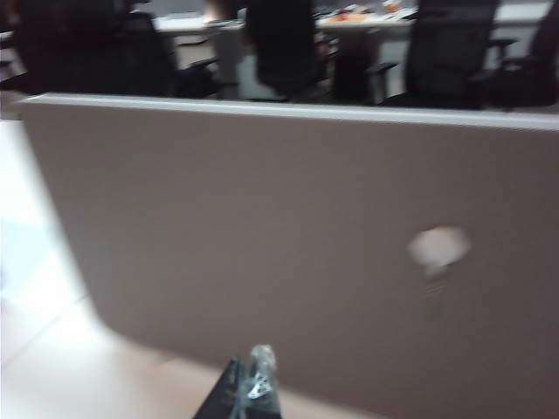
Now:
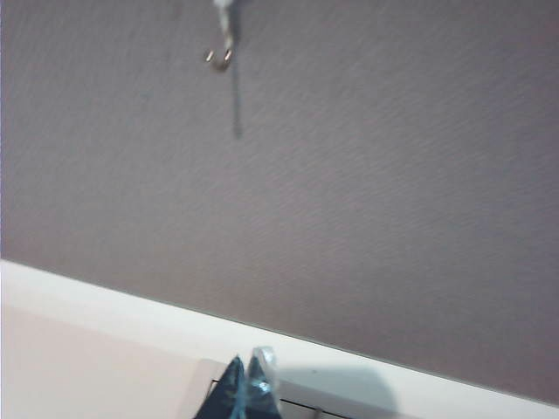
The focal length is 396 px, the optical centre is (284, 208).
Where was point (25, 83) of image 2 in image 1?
[331, 292]
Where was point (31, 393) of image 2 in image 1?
out of view
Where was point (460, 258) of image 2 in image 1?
out of view
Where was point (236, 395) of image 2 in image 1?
on the gripper
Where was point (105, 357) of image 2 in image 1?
out of view
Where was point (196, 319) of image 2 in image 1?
out of view
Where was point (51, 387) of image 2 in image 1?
out of view
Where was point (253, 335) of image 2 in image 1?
out of view
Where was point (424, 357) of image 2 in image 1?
out of view
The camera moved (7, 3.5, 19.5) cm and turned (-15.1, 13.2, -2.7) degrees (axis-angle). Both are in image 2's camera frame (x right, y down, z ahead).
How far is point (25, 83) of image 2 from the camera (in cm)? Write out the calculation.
In image 1: (331, 292)
Lens distortion: small
Without the rotation = (331, 292) rotated by (15.1, -13.2, 2.7) degrees = (237, 186)
Parallax in x = 237 - 25 = 212 px
Pixels from centre = 237 - 284 = -47 px
Depth = (focal length * move right - pixels from centre * move ahead) / parallax = (396 * 7 - (-47) * 19.5) / 212 = (2772 - (-916.5)) / 212 = 3688.5 / 212 = 17.4 cm
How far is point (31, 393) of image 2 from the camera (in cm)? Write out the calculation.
In image 1: out of view, so can't triangulate
Estimated depth ≈ 25.5 cm
